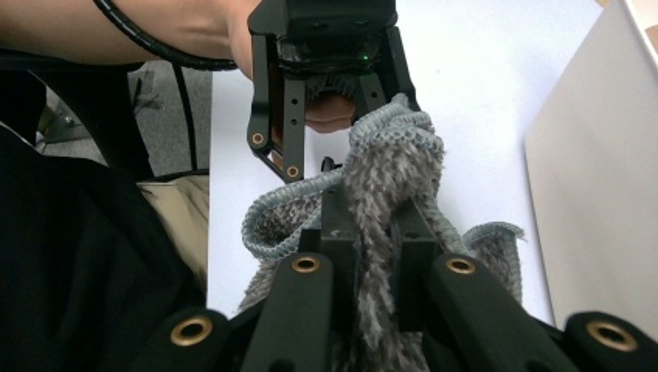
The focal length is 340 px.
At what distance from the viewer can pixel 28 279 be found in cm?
26.4

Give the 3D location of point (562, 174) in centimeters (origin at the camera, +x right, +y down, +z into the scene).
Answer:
(16.8, -0.8, 24.0)

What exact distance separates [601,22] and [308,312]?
0.265 meters

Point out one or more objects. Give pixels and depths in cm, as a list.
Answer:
- cloth (393, 166): 8.8 cm

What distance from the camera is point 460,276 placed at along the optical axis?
66mm

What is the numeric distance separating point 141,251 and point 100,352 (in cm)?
9.3

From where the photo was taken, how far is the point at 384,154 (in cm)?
8.8

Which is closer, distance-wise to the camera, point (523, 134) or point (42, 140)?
point (523, 134)

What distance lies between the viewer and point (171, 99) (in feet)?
4.403

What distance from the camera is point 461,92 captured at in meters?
0.364

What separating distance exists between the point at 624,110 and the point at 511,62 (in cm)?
23.4

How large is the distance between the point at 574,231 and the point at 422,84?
0.712ft

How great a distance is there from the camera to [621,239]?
17.8 cm

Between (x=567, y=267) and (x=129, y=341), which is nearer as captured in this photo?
(x=567, y=267)

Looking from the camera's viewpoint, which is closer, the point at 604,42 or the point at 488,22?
the point at 604,42

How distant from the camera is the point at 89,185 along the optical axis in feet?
1.220

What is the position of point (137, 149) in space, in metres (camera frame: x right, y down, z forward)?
(-0.307, -0.058, 0.538)

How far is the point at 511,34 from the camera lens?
1.361 feet
